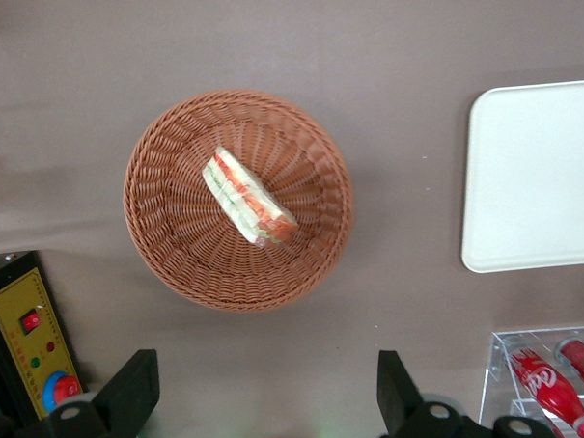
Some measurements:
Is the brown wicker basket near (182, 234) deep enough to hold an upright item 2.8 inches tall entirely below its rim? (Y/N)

N

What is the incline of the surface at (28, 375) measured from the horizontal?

88 degrees

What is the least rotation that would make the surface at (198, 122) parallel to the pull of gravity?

32 degrees

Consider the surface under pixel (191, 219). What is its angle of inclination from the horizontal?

4 degrees

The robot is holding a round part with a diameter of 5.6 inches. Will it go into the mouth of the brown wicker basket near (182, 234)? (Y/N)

Y

